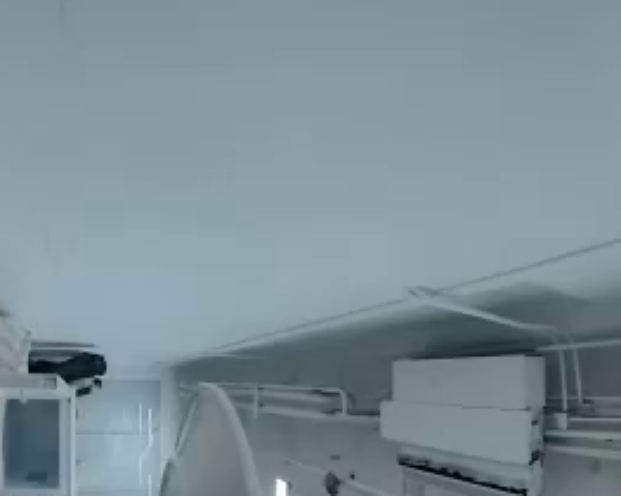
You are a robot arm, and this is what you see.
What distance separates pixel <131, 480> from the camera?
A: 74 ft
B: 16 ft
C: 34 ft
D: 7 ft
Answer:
B
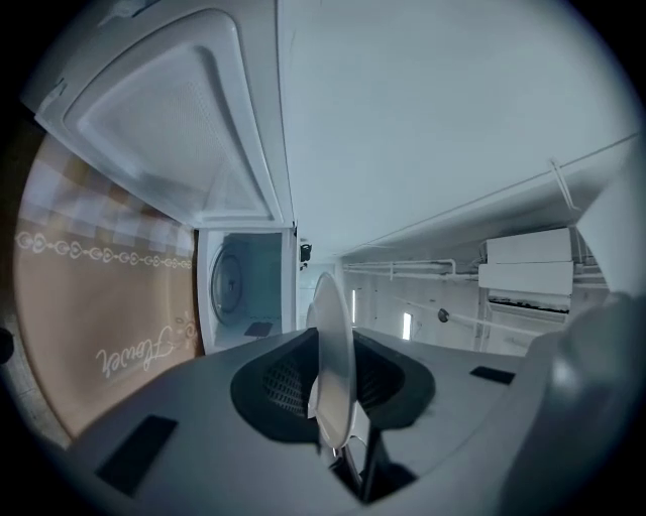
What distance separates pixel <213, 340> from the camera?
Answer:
1 ft.
